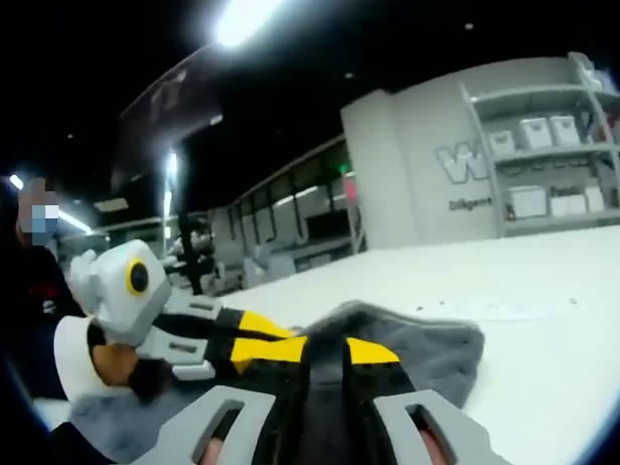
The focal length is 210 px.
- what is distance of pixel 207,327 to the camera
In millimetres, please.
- Approx. 160 millimetres
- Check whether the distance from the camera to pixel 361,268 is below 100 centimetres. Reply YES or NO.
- YES
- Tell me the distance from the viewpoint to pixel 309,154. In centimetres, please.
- Approx. 406 centimetres
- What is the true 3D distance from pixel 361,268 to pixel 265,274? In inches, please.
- Approx. 76 inches
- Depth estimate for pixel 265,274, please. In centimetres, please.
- Approx. 242 centimetres
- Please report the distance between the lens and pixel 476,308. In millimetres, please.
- Approx. 213 millimetres
